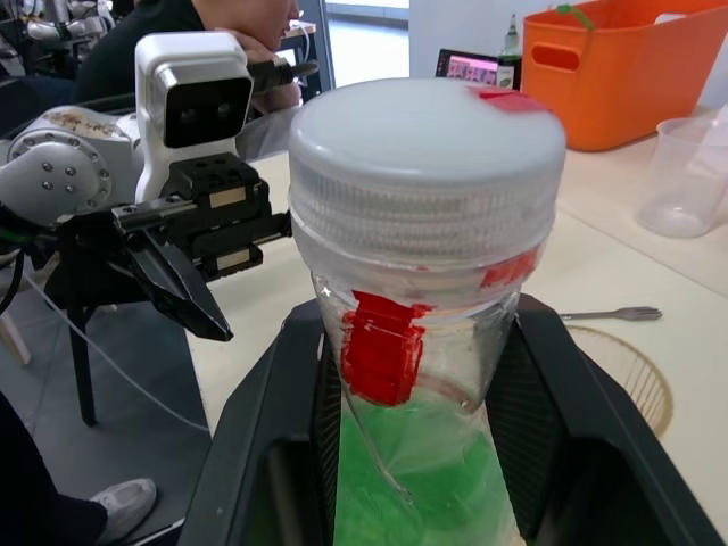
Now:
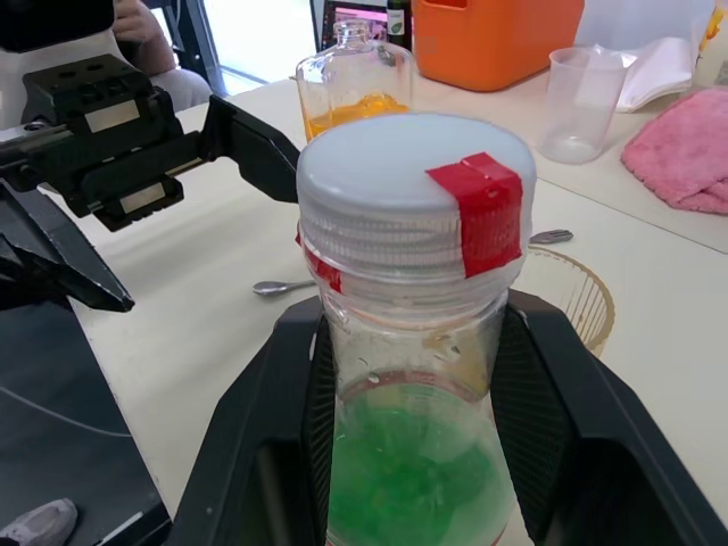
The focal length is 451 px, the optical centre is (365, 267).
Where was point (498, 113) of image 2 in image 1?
[600, 174]
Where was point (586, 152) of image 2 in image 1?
[692, 227]
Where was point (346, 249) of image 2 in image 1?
moved
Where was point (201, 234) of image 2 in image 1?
[296, 265]
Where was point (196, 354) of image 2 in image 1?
hidden
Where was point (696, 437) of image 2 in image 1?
out of view
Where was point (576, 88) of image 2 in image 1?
[684, 159]
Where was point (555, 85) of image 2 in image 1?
[662, 154]
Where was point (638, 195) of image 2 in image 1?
out of view
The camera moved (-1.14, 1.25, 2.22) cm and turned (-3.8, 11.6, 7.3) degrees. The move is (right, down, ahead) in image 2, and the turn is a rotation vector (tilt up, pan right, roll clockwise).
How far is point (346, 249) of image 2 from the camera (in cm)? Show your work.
Same point in image 1: it moved, so can't triangulate
Depth: about 6.5 cm
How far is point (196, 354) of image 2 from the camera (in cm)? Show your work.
Same point in image 1: hidden, so can't triangulate
Depth: about 28.7 cm
